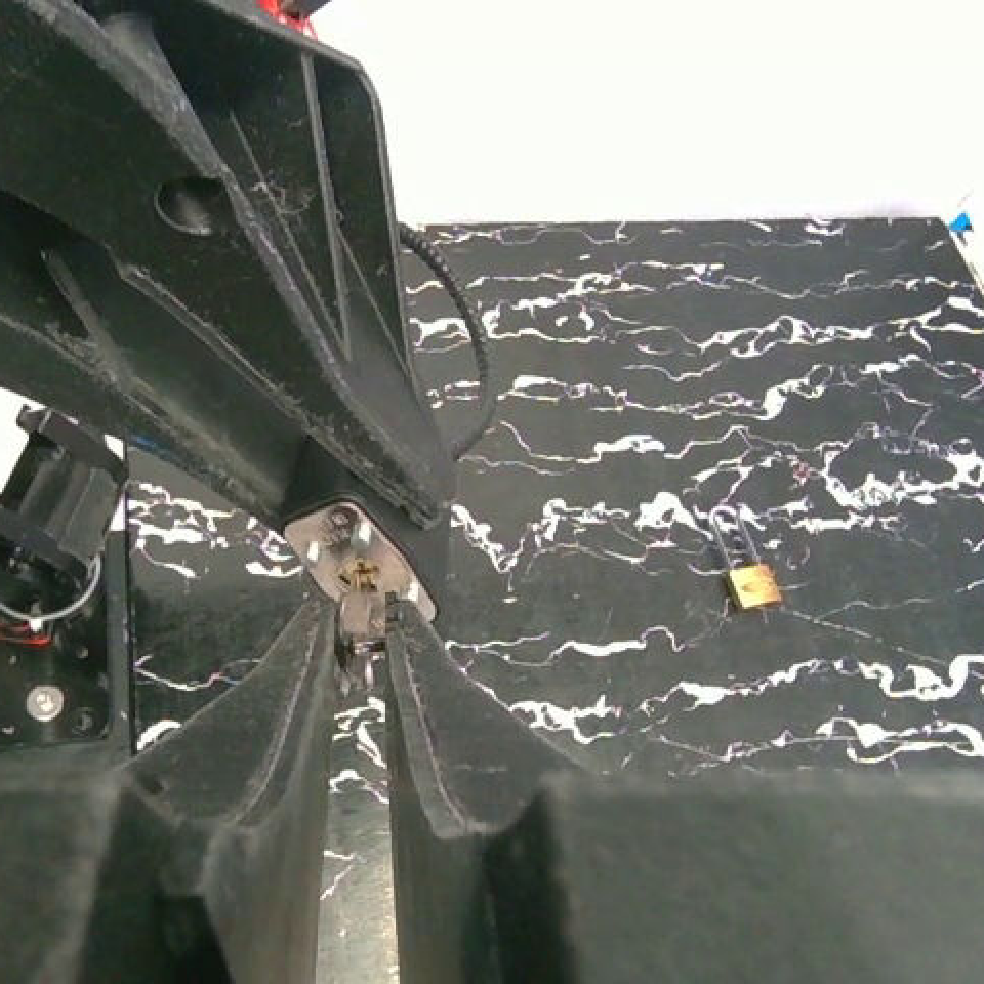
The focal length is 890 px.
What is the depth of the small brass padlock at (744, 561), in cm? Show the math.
Real size ≈ 7.5 cm
Endpoints: (726, 504), (760, 607)
Size in pixels = sqrt((760 - 726)^2 + (607 - 504)^2) = 108 px
Depth = focal length * real size / size in pixels = 890 * 7.5 / 108 = 61.8 cm
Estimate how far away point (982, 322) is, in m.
0.73
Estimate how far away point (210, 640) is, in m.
0.53
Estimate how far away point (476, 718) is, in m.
0.09
